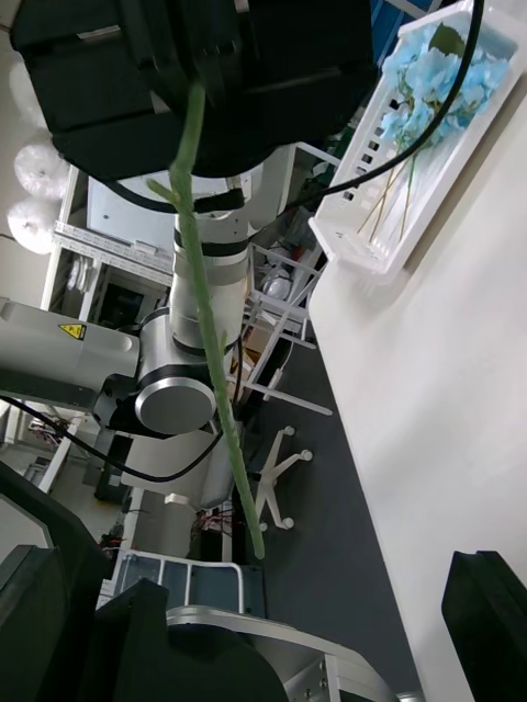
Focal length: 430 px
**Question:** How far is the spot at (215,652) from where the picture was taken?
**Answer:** 32.0 centimeters or so.

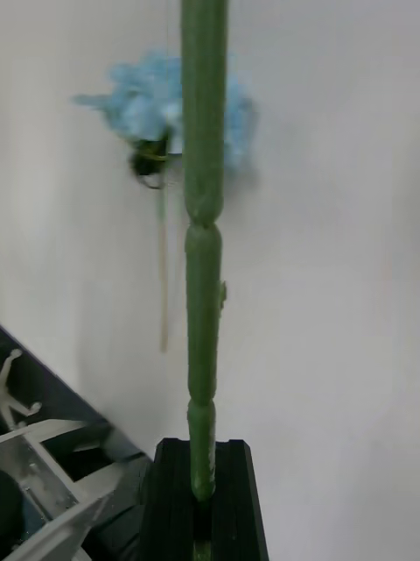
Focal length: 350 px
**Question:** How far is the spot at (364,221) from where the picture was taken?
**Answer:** 25.9 centimeters or so.

